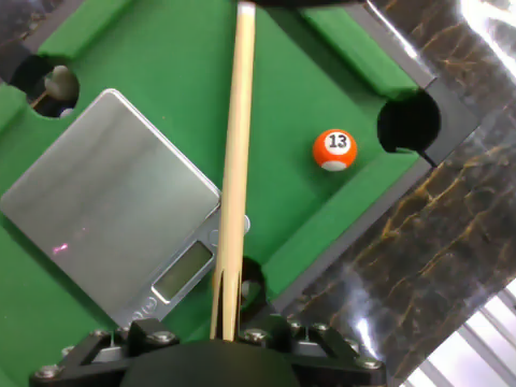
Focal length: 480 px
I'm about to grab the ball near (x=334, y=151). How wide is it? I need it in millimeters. 25mm.
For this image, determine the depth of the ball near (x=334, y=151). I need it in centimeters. 28.9cm.
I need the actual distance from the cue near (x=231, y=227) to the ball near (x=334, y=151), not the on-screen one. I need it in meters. 0.076m.
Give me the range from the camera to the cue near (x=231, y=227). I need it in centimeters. 28.9cm.
